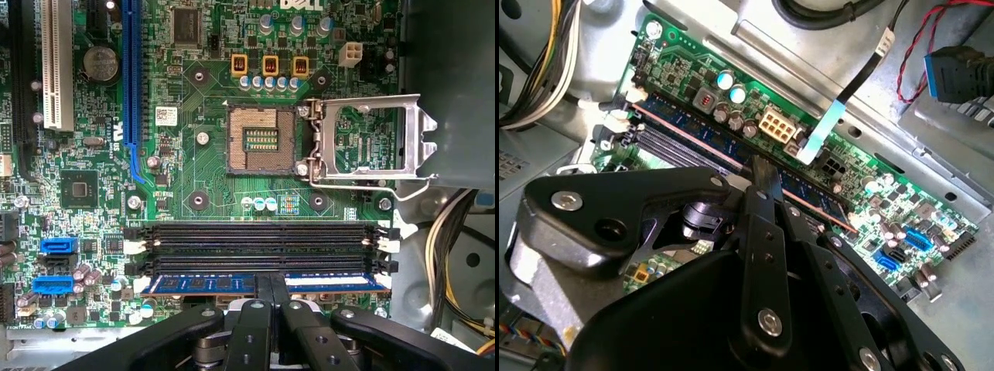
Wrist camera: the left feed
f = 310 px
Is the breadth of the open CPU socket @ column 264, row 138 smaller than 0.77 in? No
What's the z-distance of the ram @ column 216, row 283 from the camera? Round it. 7 in
